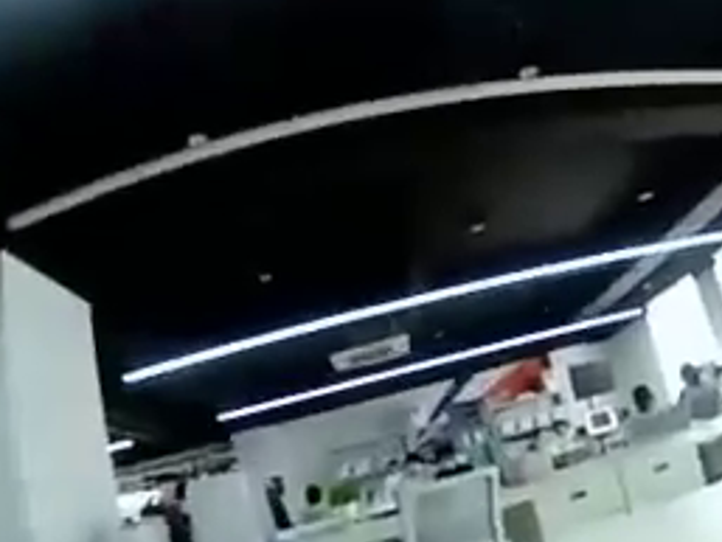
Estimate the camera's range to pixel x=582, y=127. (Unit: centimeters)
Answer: It's roughly 360.4 cm from the lens.
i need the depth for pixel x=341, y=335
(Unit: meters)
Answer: It's 5.102 m away.
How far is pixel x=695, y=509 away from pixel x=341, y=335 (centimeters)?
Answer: About 437.5 cm apart.
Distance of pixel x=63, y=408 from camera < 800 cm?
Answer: Yes
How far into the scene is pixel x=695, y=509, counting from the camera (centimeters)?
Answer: Roughly 79.0 cm.
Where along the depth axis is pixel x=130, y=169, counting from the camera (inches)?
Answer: That's 111.7 in.
